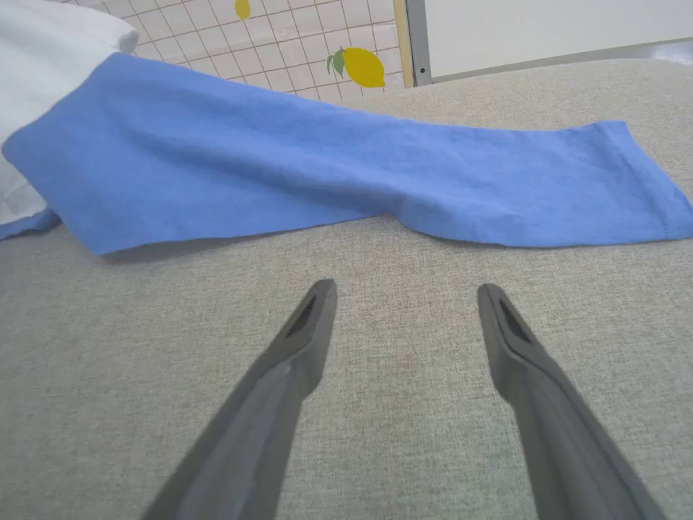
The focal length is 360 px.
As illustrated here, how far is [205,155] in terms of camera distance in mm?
225

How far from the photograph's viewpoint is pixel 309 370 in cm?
8.3

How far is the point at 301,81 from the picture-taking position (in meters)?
0.80

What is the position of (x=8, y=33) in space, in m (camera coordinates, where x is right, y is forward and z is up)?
(-0.223, 0.247, 0.149)

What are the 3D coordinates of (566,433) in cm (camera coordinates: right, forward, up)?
(3.9, 5.8, -3.1)

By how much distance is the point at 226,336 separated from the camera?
18.1cm

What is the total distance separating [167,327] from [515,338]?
0.17m

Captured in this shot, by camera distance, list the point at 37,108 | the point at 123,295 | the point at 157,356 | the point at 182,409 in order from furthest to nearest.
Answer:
the point at 37,108
the point at 123,295
the point at 157,356
the point at 182,409

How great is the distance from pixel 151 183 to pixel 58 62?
115mm

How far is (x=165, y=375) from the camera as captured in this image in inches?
6.94

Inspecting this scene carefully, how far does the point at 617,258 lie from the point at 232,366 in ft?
0.62

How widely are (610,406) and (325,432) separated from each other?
11.0cm

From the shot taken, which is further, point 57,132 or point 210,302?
point 57,132

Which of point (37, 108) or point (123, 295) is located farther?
point (37, 108)

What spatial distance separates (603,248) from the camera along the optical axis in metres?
0.16

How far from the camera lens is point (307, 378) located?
8.2 cm

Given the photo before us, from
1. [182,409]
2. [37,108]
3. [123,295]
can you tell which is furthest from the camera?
[37,108]

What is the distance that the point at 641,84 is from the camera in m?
0.26

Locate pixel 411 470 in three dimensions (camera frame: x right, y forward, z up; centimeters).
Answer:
(2.4, 12.6, -7.6)

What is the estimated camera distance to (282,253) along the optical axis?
20.5cm

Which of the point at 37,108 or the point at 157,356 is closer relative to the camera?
the point at 157,356

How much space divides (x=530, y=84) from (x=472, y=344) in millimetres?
254

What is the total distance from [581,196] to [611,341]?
8.6cm
